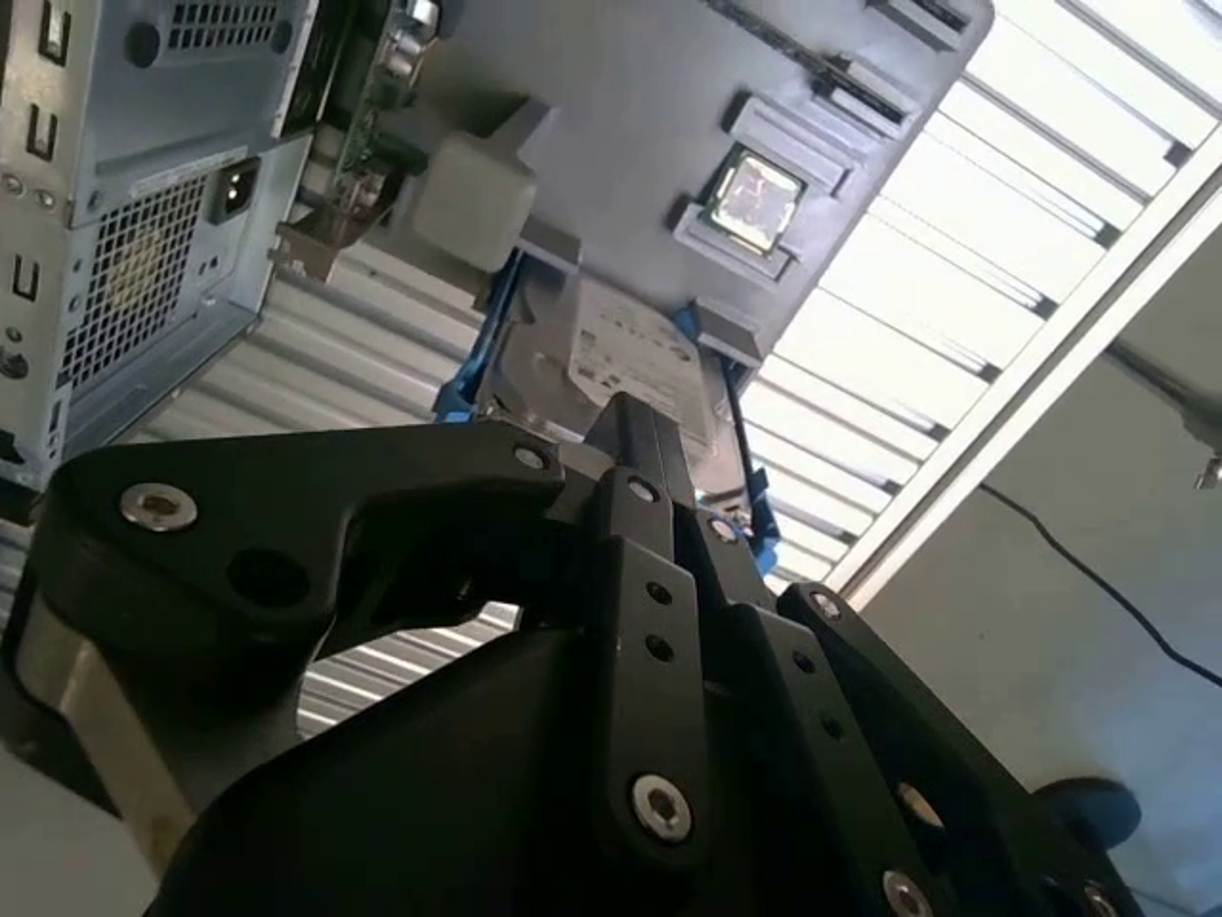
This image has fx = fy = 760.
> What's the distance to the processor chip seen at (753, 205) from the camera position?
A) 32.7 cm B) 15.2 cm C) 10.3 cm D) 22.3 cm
A
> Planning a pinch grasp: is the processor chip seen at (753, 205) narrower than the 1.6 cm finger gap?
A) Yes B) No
B
